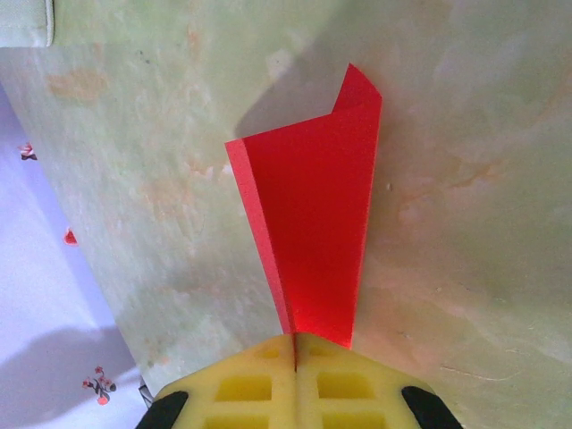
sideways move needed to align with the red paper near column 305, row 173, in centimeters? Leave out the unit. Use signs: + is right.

+0.3

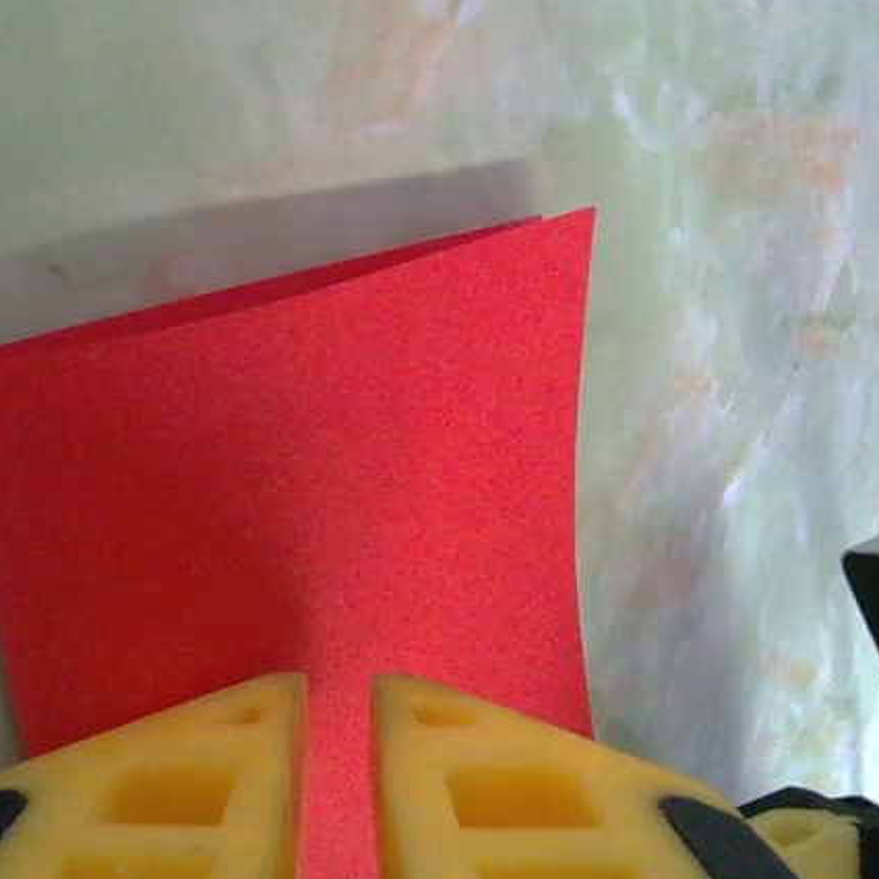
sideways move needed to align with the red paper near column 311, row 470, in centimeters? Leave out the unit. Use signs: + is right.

-0.3

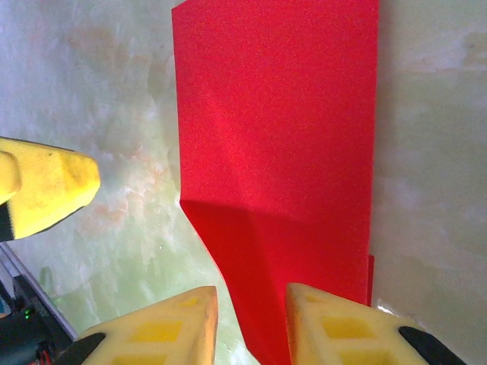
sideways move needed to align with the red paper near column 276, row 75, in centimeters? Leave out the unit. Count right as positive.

+1.0

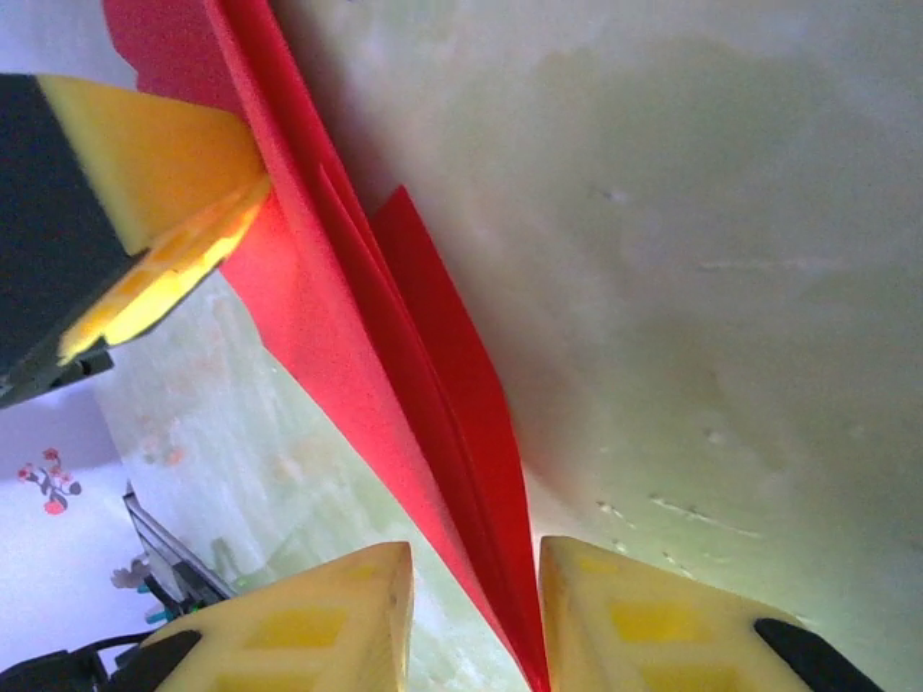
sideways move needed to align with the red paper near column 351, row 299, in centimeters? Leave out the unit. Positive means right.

-2.3

